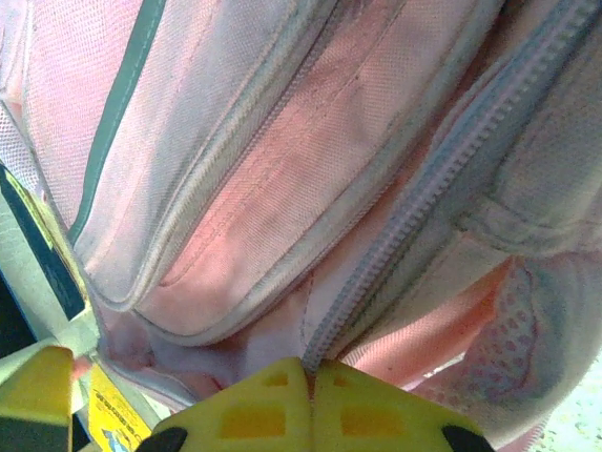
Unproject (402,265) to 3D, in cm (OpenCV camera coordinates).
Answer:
(2.1, 0.8, 8.5)

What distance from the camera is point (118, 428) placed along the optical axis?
1.694 ft

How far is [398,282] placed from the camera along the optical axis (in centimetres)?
8.6

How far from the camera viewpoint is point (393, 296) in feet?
0.288

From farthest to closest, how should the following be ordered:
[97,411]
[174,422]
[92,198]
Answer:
[97,411] → [92,198] → [174,422]

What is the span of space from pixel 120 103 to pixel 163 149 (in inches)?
1.18

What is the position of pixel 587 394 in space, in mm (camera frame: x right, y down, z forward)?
(105, 62, 147)

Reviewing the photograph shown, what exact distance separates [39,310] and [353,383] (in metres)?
0.713

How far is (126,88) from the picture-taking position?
14.4 cm

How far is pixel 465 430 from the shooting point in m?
0.061

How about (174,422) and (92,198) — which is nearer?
(174,422)

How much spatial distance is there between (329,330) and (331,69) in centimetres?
6.5

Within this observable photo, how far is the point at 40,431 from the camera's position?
0.200 m

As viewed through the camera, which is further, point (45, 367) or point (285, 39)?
point (45, 367)

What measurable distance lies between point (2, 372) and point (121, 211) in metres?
0.573

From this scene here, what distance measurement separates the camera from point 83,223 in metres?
0.187

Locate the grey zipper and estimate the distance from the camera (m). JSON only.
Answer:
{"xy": [453, 162], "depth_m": 0.075}

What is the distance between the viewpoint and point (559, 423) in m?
0.157
